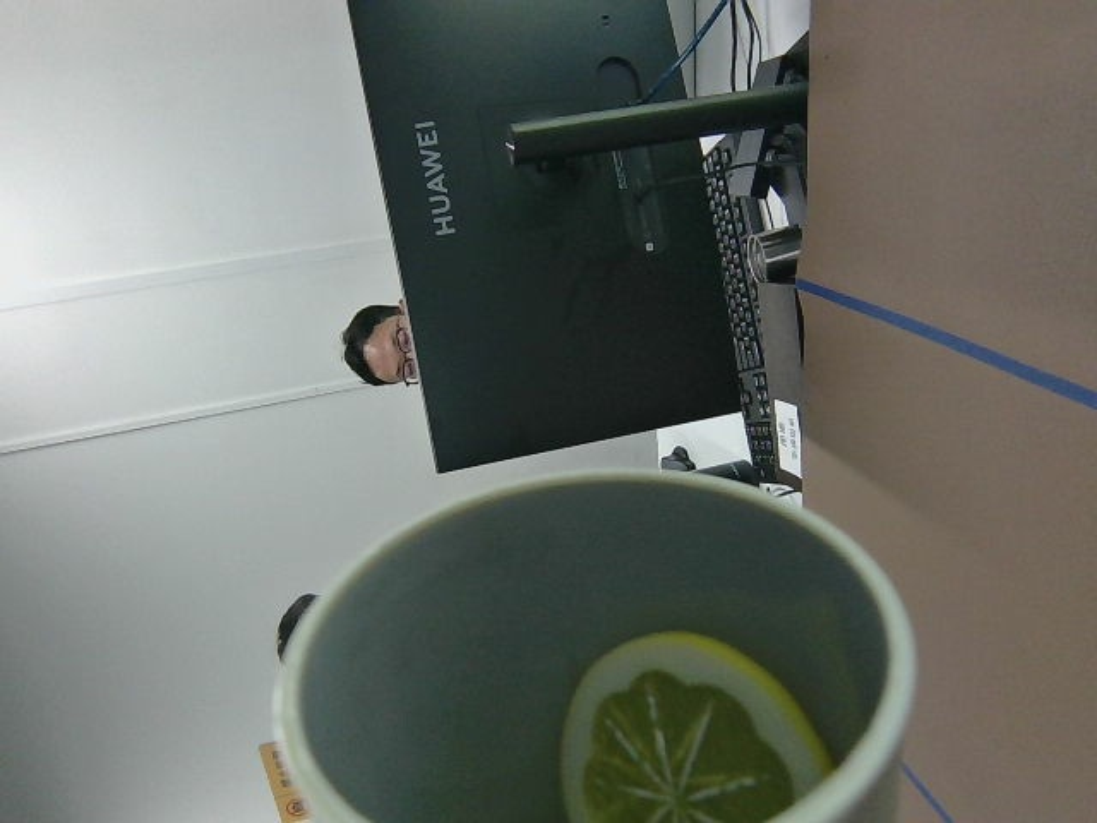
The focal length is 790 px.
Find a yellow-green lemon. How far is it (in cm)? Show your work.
Location: (686, 738)
Edges: (563, 727), (815, 727)
Span in the image = 815 - 563 = 252 px
Physical span: about 4.7 cm
Distance from the camera = focal length * physical span / span in the image = 790 * 4.7 / 252 = 14.7 cm
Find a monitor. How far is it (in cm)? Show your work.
Location: (549, 223)
Edges: (393, 237), (699, 178)
Span in the image = sqrt((699 - 393)^2 + (237 - 178)^2) = 312 px
Physical span: about 31.2 cm
Distance from the camera = focal length * physical span / span in the image = 790 * 31.2 / 312 = 79.0 cm
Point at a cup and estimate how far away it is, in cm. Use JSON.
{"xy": [515, 635], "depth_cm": 14.9}
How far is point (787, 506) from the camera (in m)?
0.133
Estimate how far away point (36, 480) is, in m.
2.372
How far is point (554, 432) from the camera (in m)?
0.759
